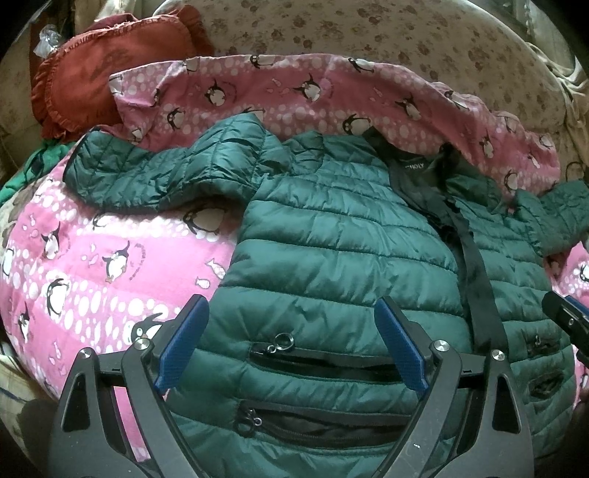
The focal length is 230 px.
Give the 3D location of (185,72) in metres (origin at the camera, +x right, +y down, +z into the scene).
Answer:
(-0.211, -0.333, 0.322)

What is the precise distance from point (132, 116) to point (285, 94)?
0.29 metres

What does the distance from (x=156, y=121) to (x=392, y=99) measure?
443 mm

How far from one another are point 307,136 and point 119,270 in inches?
12.71

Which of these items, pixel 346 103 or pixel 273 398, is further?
pixel 346 103

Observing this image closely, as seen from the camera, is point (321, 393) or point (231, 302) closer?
point (321, 393)

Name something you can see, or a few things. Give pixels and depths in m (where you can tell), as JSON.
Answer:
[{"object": "sleeve cuff", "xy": [79, 167]}, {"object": "puffy green jacket", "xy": [342, 250], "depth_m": 0.185}]

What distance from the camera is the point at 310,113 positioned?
13.75 inches

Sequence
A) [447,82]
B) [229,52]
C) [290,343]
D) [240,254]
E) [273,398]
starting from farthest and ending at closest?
[229,52]
[447,82]
[240,254]
[290,343]
[273,398]

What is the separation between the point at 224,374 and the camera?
11.9cm

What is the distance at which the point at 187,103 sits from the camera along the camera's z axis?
0.36m

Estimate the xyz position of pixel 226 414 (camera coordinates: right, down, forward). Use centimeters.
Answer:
(-4.0, 10.6, 10.5)

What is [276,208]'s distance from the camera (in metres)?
0.20

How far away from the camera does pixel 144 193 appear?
0.25 m

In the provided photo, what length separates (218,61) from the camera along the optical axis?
30.2 centimetres

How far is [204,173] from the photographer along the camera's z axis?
0.693 feet

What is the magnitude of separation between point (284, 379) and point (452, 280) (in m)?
0.16

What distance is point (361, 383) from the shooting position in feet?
0.38
